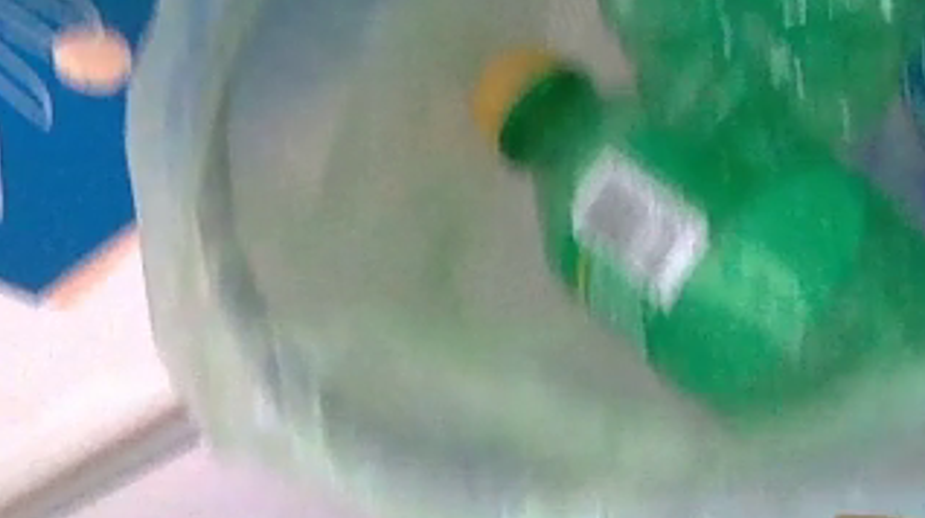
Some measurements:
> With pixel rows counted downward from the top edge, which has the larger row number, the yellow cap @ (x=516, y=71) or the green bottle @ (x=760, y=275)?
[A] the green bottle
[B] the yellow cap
A
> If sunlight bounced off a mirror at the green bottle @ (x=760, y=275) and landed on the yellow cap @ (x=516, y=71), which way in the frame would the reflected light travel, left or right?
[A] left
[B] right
A
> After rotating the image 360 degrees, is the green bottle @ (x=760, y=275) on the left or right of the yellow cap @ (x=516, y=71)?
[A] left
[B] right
B
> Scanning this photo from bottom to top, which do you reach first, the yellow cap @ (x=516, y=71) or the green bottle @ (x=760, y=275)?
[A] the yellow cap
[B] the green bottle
B
